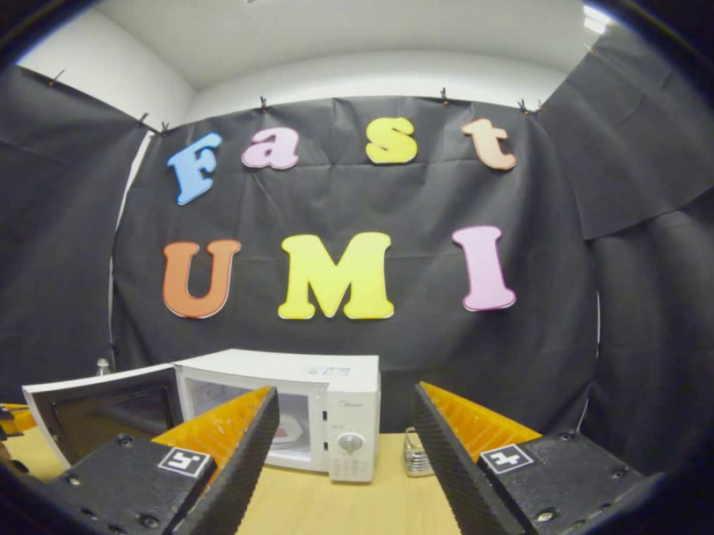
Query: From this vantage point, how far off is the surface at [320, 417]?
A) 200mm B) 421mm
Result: B
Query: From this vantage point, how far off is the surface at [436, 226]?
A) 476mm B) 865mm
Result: B
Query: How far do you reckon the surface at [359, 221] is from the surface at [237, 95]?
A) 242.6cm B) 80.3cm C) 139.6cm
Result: C
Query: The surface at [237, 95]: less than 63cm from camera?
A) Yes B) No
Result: B
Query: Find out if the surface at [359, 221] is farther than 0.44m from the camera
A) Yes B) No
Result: A
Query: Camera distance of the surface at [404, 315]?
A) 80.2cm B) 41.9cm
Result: A
